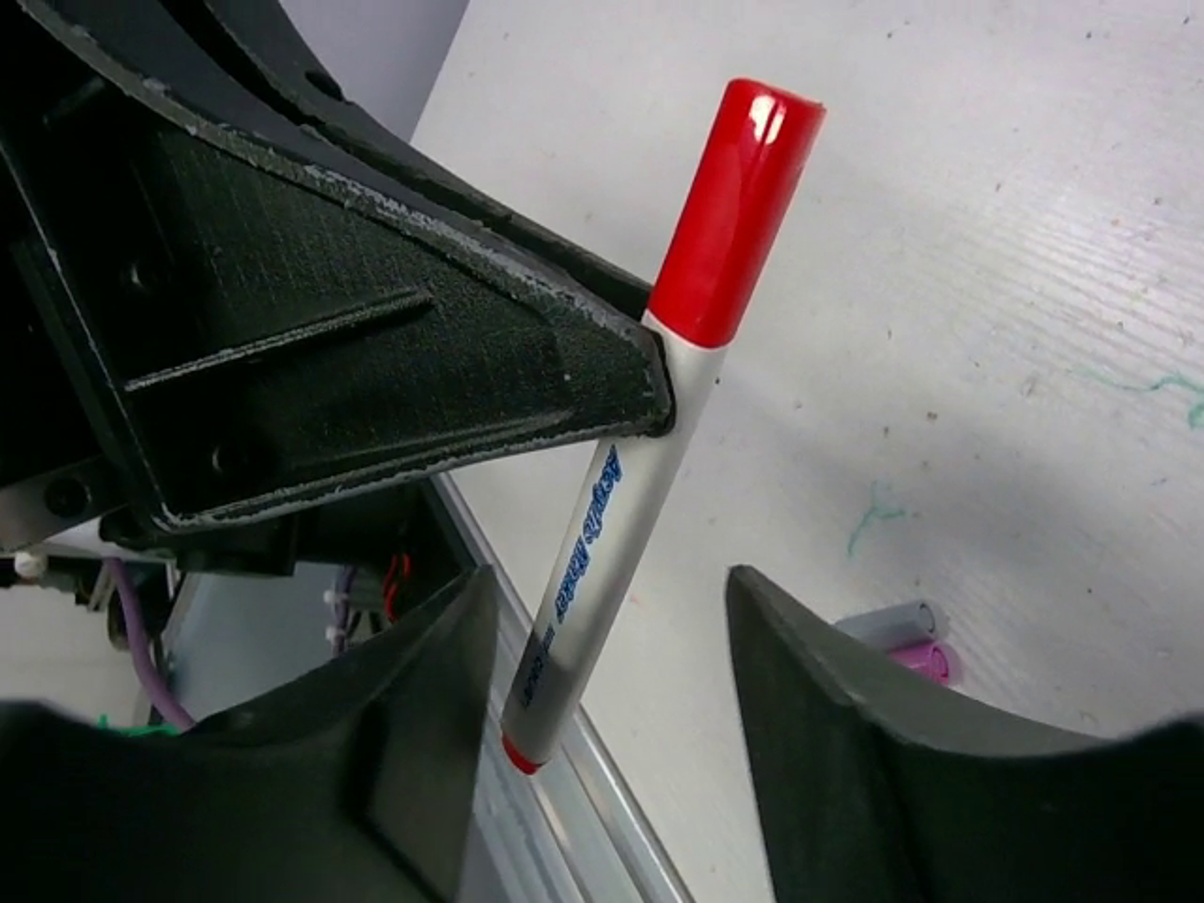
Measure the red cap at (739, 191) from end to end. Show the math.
Actual size ≈ 3.0 cm
Opposite edges: (682, 337), (779, 90)
Size in pixels = √((779 - 682)² + (337 - 90)²) = 265 px
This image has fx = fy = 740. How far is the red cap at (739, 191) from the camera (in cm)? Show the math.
Distance = focal length · actual size / size in pixels = 740 · 3.0 / 265 = 8.4 cm
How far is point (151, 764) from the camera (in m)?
0.040
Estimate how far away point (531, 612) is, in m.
0.367
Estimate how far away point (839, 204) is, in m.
0.271
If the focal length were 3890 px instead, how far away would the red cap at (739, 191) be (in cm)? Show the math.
Distance = focal length · actual size / size in pixels = 3890 · 3.0 / 265 = 44.0 cm
